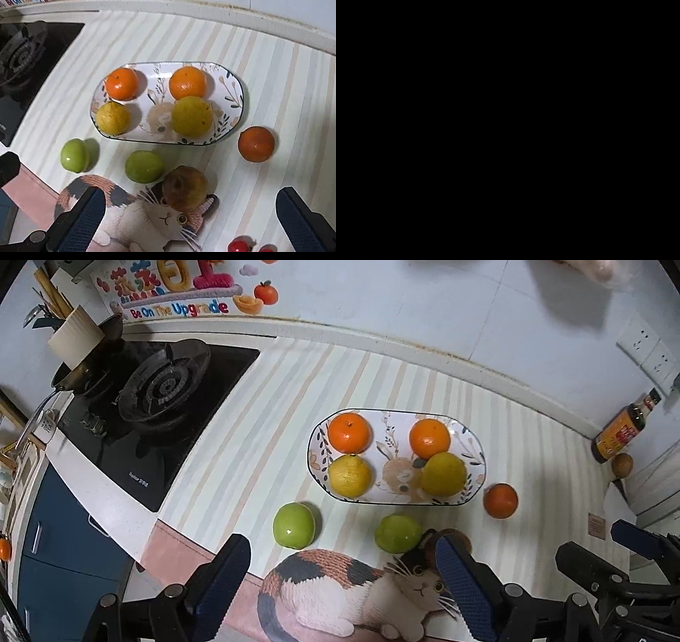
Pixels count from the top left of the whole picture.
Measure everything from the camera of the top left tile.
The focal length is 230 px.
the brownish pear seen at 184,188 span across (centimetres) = 6.3
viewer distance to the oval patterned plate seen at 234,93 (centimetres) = 37.4
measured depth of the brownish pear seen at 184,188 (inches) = 11.4
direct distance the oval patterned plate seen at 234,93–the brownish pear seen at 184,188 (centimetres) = 17.8
